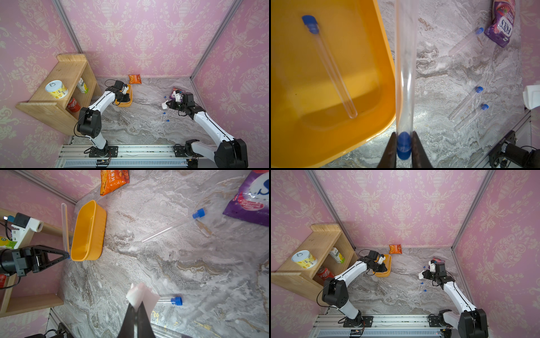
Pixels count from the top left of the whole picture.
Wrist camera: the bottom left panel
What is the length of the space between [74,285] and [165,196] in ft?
1.86

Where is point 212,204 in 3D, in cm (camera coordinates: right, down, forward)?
(16.4, -9.3, 19.7)

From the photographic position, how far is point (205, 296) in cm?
17.9

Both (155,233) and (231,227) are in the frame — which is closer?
(231,227)

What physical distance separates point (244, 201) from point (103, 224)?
404mm

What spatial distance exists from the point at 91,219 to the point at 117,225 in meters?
0.21

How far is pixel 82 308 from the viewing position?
1.377 ft

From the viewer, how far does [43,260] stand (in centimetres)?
27.1

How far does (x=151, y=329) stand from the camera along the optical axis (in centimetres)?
6.2

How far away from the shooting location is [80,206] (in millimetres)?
645

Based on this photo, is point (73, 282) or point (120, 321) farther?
point (73, 282)

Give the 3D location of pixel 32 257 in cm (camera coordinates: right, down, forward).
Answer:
(-27.3, 1.3, 25.2)

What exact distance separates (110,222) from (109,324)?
1.160 ft

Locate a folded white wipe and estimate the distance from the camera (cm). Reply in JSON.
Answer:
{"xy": [140, 297], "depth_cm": 8.6}

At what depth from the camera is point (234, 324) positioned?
15.2cm

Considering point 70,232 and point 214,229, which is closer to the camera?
point 214,229

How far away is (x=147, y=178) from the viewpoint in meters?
0.32

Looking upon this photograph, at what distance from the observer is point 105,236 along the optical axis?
408 millimetres
